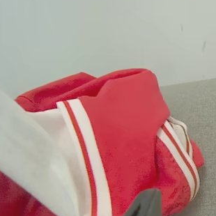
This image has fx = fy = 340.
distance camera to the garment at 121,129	25.2 centimeters
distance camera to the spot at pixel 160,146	23.6 centimeters
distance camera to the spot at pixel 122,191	22.7 centimeters
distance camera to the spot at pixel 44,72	71.1 centimeters
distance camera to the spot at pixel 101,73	67.8 centimeters
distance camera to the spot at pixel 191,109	37.8 centimeters
